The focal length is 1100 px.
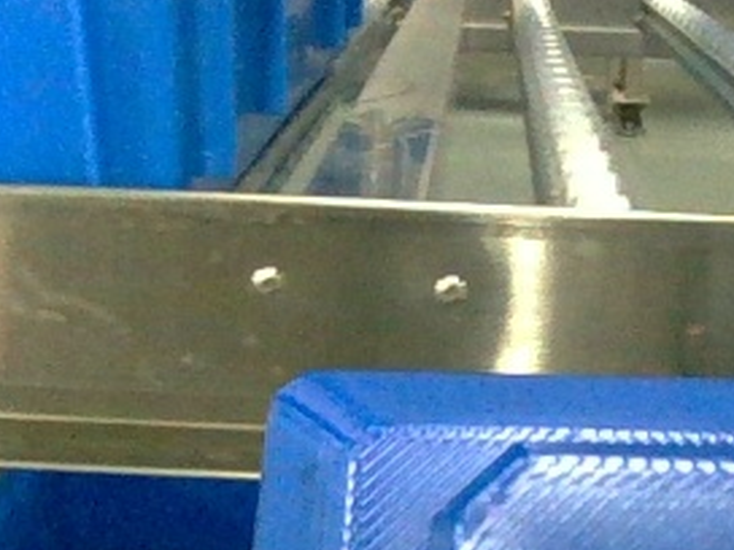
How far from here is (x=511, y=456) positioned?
0.064 meters

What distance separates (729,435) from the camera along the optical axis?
0.064 metres

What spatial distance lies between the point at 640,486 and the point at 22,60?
30.0 centimetres

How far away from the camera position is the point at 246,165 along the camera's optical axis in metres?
0.408

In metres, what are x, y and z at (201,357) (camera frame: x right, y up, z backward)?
(-0.048, -0.025, -0.329)

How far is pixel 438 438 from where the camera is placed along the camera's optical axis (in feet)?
0.213

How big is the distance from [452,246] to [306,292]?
0.146 ft

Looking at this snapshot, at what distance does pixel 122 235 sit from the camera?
0.312m

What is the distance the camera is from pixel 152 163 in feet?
1.121

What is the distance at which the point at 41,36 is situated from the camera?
0.326 m

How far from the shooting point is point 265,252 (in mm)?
314

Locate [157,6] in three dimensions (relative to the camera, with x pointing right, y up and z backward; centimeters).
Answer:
(-5.9, 7.7, -32.2)

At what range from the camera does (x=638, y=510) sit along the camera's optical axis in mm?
64

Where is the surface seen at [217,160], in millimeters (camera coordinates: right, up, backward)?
(-48, 38, -369)
